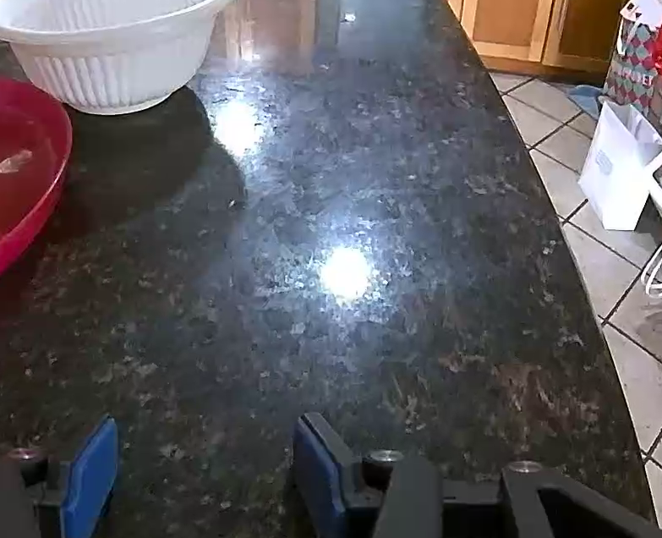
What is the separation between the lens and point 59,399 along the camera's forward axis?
17.5 cm

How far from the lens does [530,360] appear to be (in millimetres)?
203

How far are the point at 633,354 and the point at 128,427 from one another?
5.376 ft

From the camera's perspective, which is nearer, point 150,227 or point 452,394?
point 452,394

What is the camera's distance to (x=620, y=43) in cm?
214.2

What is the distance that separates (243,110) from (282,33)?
0.340 feet

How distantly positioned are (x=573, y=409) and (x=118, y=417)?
0.141 metres

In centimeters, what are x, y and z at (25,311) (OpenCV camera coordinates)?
(-10.4, 1.5, 20.0)

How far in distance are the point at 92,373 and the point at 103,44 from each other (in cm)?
14.1

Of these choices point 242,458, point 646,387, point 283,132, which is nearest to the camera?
point 242,458

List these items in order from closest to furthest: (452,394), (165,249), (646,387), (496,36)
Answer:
1. (452,394)
2. (165,249)
3. (646,387)
4. (496,36)

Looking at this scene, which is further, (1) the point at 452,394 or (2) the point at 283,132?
(2) the point at 283,132

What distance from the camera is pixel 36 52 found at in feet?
0.806

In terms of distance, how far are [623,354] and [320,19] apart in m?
1.441

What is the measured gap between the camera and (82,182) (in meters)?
0.256

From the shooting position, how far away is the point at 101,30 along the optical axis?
0.233 meters

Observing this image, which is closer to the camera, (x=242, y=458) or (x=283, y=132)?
(x=242, y=458)

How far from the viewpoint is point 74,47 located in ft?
0.788

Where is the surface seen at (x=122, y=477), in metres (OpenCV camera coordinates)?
(-0.055, 0.057, 0.159)

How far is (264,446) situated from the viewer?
172 mm

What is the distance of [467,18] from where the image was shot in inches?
96.38

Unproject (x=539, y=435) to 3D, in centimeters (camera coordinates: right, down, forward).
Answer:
(6.5, 4.9, 18.2)

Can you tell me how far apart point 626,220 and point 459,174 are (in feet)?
6.182
